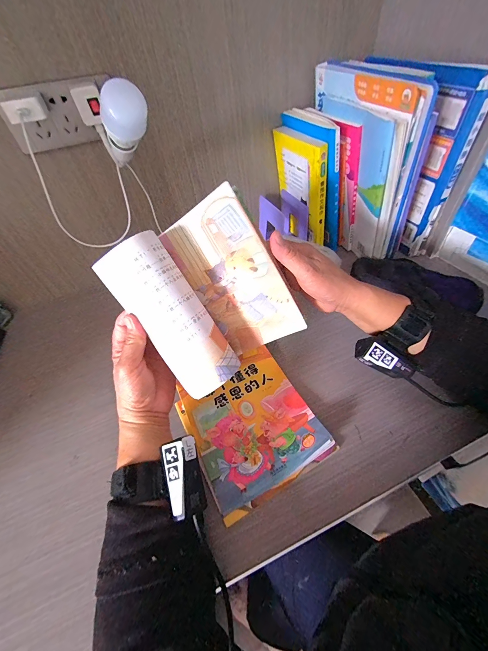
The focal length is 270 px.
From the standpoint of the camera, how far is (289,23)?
44.9 cm

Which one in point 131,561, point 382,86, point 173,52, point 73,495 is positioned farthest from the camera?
point 173,52

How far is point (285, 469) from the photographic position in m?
0.318

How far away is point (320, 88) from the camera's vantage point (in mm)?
482

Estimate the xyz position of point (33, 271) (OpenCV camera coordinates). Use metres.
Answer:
(-0.425, -0.110, 0.540)

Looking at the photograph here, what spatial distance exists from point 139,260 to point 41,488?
0.314 m

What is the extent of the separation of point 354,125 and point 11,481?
2.339 ft

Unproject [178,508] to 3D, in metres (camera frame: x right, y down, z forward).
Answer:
(-0.061, 0.171, 0.249)

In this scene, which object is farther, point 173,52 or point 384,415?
point 173,52

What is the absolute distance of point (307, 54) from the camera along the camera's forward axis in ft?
1.586

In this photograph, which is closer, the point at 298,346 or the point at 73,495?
the point at 73,495

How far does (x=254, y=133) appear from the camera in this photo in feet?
1.750

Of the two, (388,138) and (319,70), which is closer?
(388,138)

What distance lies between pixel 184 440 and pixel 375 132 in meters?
0.486

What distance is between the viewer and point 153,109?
0.446 m

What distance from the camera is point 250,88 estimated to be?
0.481 metres

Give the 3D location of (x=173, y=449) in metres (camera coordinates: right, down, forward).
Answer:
(-0.071, 0.124, 0.268)

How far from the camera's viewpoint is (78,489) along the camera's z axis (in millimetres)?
334

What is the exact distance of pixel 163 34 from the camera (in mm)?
395

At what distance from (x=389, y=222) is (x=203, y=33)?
42.4cm

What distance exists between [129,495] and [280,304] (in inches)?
10.00

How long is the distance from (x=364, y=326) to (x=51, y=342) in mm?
550

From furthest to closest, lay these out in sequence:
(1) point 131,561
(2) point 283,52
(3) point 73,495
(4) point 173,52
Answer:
(2) point 283,52 > (4) point 173,52 > (3) point 73,495 > (1) point 131,561
